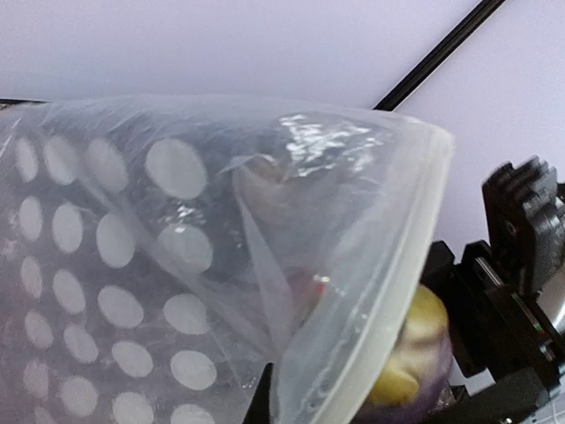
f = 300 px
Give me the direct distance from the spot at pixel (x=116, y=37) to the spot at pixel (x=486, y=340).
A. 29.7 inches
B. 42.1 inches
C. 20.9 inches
C. 20.9 inches
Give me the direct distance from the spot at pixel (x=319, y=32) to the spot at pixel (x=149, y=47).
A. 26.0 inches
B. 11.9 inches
B. 11.9 inches
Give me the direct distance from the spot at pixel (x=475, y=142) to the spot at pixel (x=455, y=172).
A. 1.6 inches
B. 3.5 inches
B. 3.5 inches
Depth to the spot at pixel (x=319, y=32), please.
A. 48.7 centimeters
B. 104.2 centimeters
A. 48.7 centimeters
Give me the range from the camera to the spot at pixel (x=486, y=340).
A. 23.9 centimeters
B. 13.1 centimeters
B. 13.1 centimeters
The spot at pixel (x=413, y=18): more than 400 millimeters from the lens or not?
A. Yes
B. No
A. Yes
